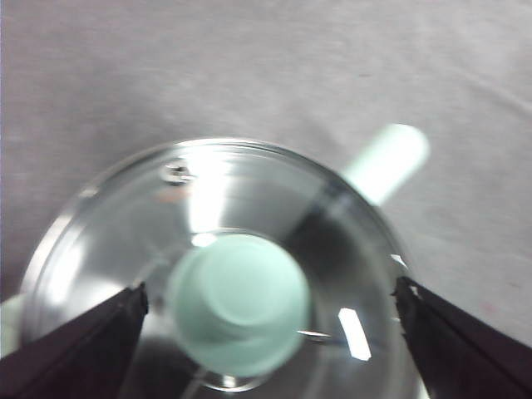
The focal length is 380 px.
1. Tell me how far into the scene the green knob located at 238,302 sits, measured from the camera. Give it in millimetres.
Approx. 114 mm
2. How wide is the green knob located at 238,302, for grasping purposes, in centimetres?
Approx. 4.9 cm
